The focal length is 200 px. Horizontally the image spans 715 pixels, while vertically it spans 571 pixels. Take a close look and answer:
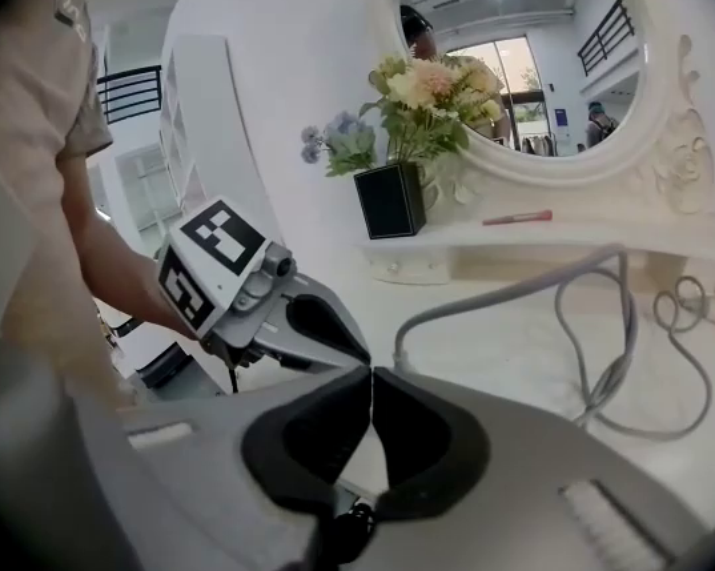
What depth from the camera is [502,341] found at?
20.1cm

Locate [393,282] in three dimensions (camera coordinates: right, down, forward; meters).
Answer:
(0.072, -0.005, 0.398)

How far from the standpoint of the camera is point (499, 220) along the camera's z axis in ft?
0.874

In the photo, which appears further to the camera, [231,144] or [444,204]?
[231,144]

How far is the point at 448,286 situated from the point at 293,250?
0.791m

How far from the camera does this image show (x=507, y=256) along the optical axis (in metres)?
0.321

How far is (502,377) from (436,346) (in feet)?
0.275

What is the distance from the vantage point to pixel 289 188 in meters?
0.711

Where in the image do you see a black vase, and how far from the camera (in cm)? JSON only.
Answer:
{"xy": [389, 198], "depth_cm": 30.5}

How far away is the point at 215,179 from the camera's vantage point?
673 millimetres

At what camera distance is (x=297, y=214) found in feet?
2.519

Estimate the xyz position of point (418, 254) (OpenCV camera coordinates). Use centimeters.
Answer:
(10.3, -5.1, 32.5)

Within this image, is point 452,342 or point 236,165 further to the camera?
point 236,165

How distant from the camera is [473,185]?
30.6 centimetres

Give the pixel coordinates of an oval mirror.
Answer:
(531, 53)

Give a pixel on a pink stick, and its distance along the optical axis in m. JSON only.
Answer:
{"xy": [517, 217], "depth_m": 0.255}

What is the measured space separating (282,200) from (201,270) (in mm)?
787

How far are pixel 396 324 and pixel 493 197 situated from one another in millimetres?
281

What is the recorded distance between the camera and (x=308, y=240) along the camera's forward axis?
80.6 centimetres

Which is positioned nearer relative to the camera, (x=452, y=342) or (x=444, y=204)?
(x=452, y=342)
